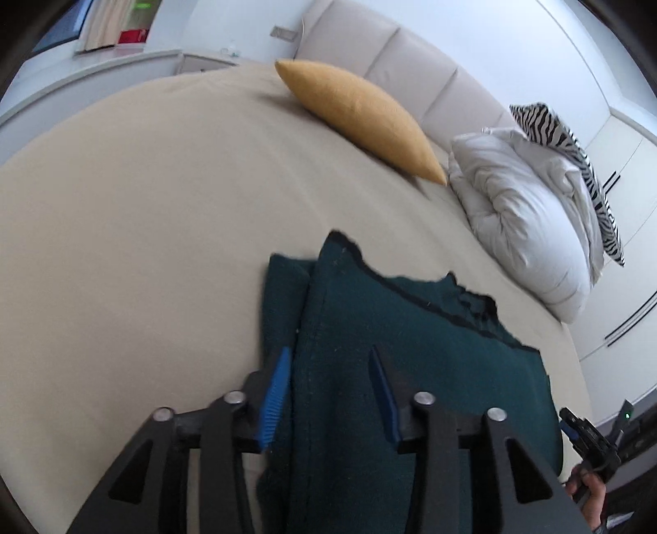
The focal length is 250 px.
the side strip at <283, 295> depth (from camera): 152 mm
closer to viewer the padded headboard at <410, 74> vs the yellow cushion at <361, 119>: The yellow cushion
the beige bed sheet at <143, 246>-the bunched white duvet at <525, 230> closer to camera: The beige bed sheet
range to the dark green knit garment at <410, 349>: 182 mm
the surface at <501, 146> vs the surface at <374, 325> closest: The surface at <374, 325>
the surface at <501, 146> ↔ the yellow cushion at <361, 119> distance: 452 mm
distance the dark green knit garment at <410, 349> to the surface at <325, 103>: 442 mm
